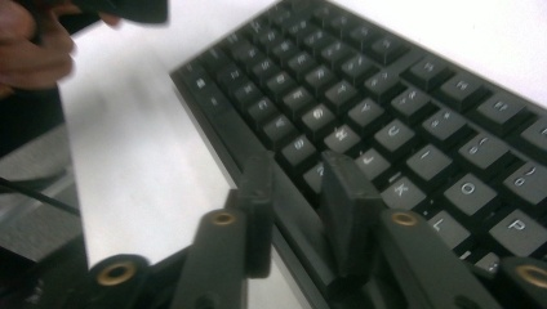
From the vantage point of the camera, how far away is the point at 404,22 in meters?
0.200

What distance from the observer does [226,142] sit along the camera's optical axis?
0.158 meters

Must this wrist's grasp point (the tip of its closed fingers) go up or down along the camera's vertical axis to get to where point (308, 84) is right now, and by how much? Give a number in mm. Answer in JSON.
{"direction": "up", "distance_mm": 47}

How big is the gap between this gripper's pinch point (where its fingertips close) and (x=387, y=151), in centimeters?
4.5

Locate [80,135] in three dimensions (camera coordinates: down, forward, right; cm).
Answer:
(-1.5, 22.6, -15.6)

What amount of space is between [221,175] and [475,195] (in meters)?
0.125

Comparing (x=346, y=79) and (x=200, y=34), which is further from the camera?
(x=200, y=34)

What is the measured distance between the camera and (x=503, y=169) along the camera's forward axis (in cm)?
11.0

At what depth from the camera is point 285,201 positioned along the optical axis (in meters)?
0.128

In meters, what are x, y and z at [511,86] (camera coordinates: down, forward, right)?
(-0.037, 0.150, 0.129)

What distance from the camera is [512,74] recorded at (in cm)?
15.4

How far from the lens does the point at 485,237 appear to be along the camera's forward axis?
9.9cm

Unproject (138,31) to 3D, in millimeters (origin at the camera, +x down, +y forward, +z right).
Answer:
(-131, 295, -142)

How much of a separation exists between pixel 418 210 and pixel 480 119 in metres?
0.052

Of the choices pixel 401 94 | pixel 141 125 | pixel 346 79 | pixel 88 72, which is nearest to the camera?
pixel 401 94

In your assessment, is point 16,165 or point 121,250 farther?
point 16,165

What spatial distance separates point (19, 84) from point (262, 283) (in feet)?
0.718

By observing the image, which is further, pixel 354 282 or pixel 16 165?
pixel 16 165

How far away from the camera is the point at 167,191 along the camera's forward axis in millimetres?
173

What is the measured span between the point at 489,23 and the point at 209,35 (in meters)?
0.213

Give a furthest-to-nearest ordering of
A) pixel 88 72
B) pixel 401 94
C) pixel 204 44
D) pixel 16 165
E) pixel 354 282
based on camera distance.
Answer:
pixel 16 165, pixel 88 72, pixel 204 44, pixel 401 94, pixel 354 282

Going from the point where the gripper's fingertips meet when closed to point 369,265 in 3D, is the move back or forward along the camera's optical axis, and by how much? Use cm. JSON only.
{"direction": "back", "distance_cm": 3.8}

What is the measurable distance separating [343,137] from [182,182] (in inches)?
3.97

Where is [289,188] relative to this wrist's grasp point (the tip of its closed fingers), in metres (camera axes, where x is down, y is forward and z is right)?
(0.009, 0.018, -0.001)

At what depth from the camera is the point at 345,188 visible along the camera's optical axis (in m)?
0.076

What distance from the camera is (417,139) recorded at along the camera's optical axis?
12.5cm

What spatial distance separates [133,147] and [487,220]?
0.207 m
